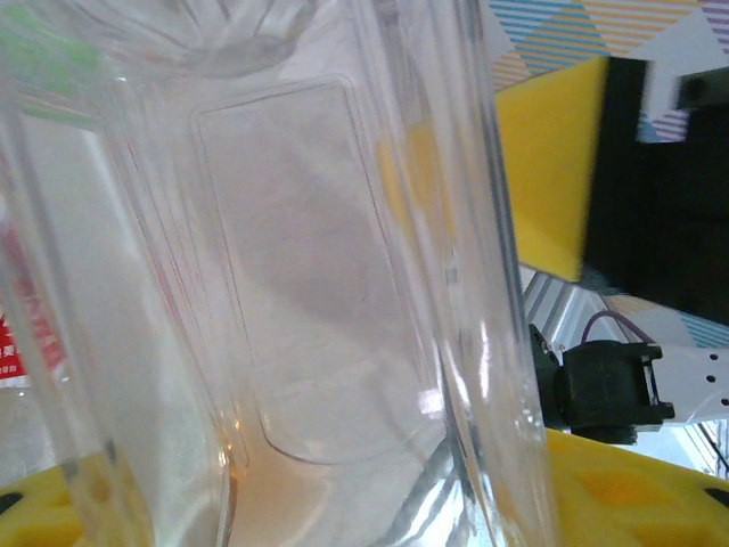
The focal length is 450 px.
[request] Which of the two, the point at column 532, row 298 or the point at column 519, row 169, is further from the camera? Tell me briefly.
[reply] That would be the point at column 532, row 298.
[request] Which of the two, the point at column 556, row 511 or the point at column 633, row 40, is further from the camera? Tell me briefly.
[reply] That would be the point at column 633, row 40.
[request] Which of the two, the point at column 650, row 196 or the point at column 666, row 506, is further from the camera? Tell me briefly.
[reply] That would be the point at column 650, row 196.
[request] Say the depth of the point at column 681, row 41. Tell me briefly.
[reply] Maybe 19.3 inches.
[request] need distance the point at column 633, row 40 to the point at column 556, row 511
Tell me briefly.
[reply] That's roughly 24.2 inches.
